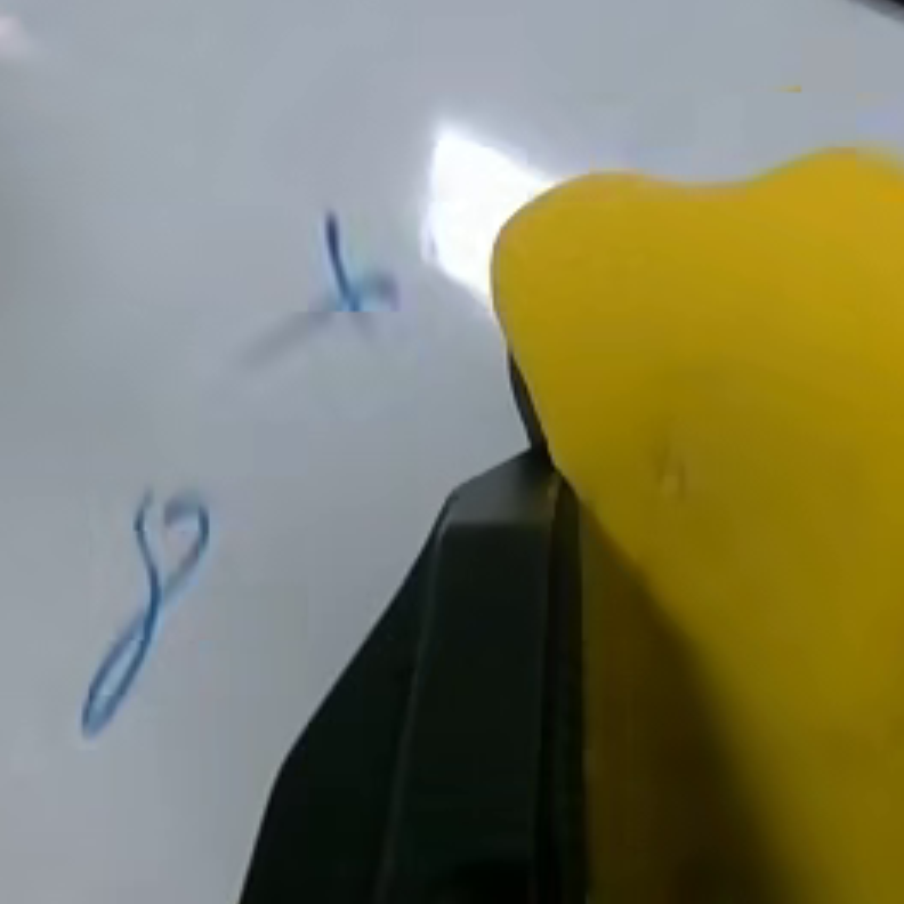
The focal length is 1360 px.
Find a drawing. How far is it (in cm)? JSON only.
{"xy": [183, 511], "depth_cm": 20.6}
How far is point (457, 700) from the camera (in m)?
0.069
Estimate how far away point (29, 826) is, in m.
0.198
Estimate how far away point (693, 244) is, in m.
0.098
